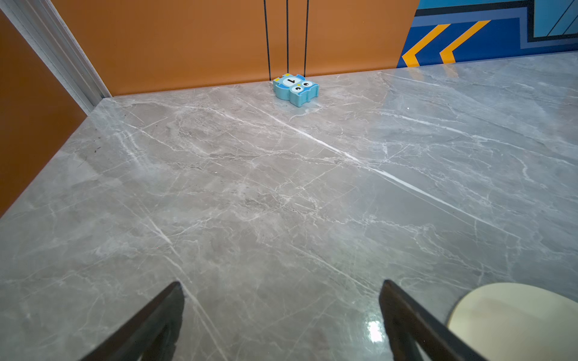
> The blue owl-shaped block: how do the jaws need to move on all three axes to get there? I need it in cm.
1.7 cm right, 6.0 cm up and 28.3 cm forward in the gripper frame.
